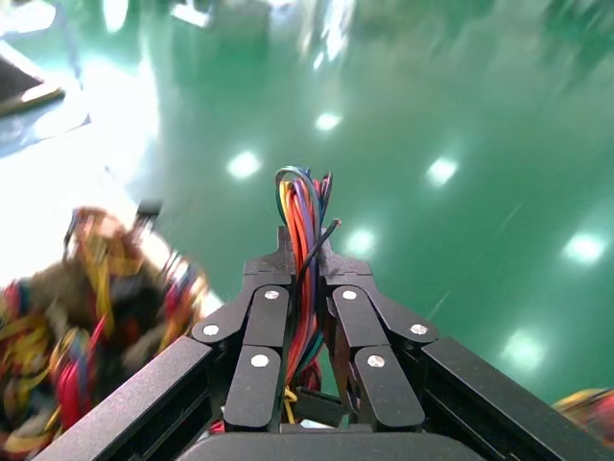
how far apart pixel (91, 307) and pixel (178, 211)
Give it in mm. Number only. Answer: 1433
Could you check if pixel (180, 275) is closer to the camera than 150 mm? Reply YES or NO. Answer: NO
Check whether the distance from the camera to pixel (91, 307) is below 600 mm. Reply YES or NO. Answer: YES
